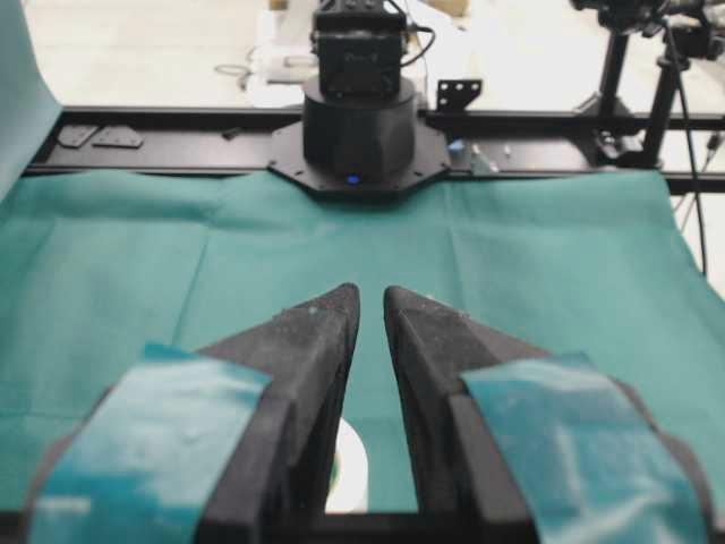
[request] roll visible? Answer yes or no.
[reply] Yes.
